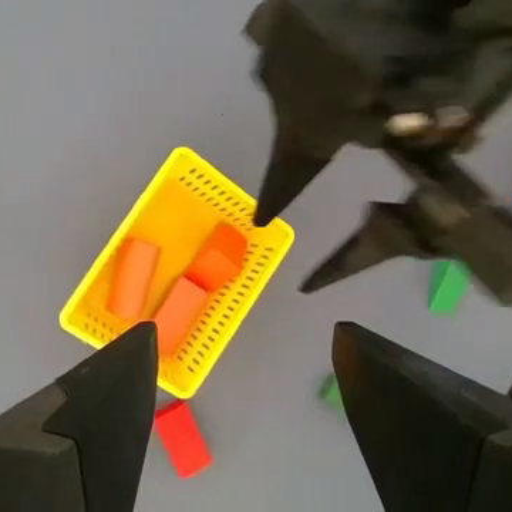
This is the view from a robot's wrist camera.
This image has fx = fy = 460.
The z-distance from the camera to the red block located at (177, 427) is 39 centimeters.
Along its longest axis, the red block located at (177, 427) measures 6 centimeters.
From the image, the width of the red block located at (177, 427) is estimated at 3 centimeters.
